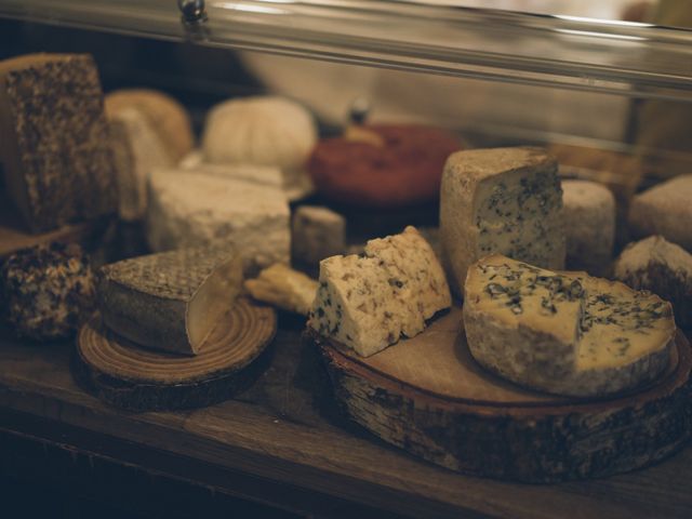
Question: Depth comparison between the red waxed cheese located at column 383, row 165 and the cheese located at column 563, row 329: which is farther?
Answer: red waxed cheese

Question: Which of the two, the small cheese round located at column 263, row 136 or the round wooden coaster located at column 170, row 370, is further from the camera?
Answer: small cheese round

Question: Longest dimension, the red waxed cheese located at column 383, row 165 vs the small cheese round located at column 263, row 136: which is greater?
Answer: red waxed cheese

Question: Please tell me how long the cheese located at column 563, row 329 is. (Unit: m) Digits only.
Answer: 0.18

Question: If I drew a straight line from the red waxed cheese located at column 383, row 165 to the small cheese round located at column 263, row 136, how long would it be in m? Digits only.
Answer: 0.17

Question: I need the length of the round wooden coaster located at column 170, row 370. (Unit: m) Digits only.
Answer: 0.18

